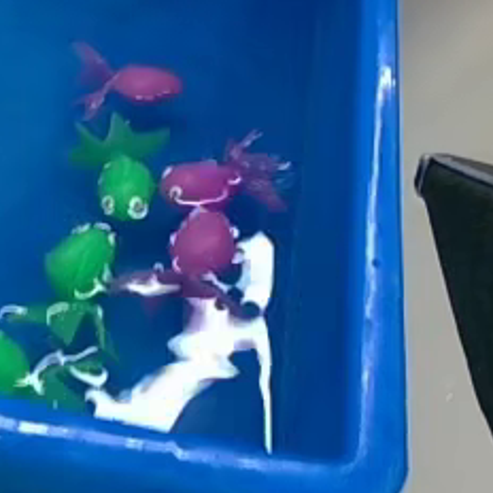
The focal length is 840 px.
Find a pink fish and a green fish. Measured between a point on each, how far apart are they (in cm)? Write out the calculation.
Pink fish: at (139, 83), depth ≈ 26.6 cm
Green fish: at (96, 149), depth ≈ 25.1 cm
Offset across the image ≈ 2.4 cm
Depth offset = 26.6 − 25.1 = 1.5 cm
Total distance = √(offset across the image² + depth offset²) = √(2.4² + 1.5²) = 2.8 cm
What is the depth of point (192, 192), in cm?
23.5
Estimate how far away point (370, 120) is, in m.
0.191
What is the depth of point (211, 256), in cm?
22.0
